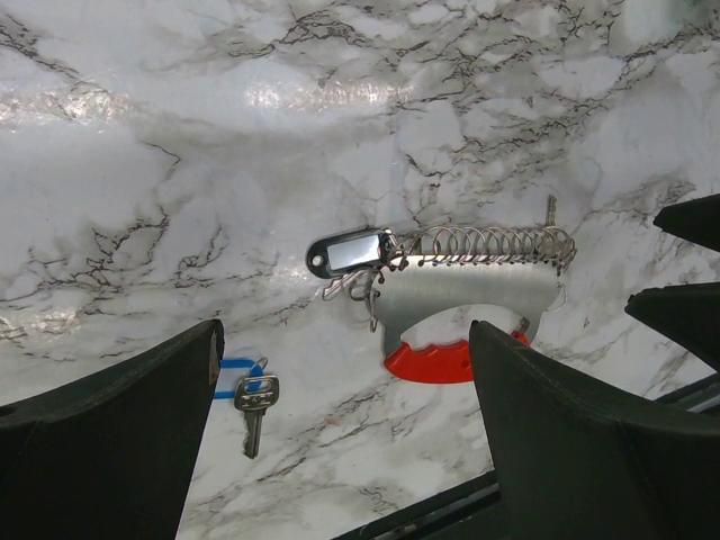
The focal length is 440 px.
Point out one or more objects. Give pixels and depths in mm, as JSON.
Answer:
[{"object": "blue key", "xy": [254, 396], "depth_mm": 238}]

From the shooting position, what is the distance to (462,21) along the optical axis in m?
0.237

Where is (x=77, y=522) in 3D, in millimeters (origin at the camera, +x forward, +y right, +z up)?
(76, -50, -43)

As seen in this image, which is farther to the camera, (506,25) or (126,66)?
(506,25)

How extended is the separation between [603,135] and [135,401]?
0.330 m

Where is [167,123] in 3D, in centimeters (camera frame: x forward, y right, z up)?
(18.9, -8.5, 6.6)

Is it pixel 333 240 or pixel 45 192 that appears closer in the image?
pixel 45 192

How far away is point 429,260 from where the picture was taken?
268mm

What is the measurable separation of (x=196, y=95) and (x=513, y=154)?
188 mm

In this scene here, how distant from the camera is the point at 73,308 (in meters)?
0.192

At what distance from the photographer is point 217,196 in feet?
0.676

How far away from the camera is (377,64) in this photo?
8.79 inches

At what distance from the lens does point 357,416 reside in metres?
0.276

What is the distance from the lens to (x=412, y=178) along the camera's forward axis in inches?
9.80

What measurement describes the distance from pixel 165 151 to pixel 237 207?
3.9 cm

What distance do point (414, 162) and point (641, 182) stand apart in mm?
208

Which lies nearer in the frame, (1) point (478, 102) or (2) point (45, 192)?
(2) point (45, 192)

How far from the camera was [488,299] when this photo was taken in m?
0.299
